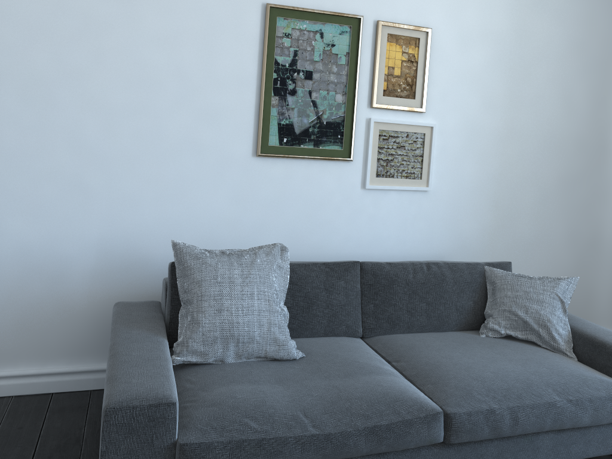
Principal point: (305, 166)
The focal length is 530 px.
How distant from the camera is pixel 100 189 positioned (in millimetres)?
2600

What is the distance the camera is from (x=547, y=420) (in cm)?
204

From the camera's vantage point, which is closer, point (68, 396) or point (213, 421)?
point (213, 421)

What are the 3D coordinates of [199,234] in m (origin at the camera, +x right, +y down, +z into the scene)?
(-0.56, 0.36, 2.77)

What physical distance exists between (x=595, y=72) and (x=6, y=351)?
3831 millimetres

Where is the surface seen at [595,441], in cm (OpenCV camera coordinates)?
(120, 114, 218)

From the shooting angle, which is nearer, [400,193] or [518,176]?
[400,193]

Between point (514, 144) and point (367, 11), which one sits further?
point (514, 144)

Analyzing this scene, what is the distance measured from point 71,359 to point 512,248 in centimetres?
266

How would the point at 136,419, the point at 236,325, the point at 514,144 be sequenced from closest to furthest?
the point at 136,419
the point at 236,325
the point at 514,144

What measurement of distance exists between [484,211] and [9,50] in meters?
2.78

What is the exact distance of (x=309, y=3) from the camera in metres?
2.87

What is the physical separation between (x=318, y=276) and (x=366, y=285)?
268mm

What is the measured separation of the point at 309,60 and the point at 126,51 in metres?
0.95

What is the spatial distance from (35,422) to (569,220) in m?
3.30

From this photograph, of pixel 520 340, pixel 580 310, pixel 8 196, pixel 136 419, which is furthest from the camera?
pixel 580 310

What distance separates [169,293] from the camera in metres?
2.37

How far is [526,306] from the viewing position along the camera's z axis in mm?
2646

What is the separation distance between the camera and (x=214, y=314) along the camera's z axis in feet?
6.93

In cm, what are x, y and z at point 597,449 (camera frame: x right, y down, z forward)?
(121, 118, 219)

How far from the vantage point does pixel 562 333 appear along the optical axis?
8.46ft

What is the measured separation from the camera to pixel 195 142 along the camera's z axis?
8.96ft

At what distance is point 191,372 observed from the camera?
6.75 ft
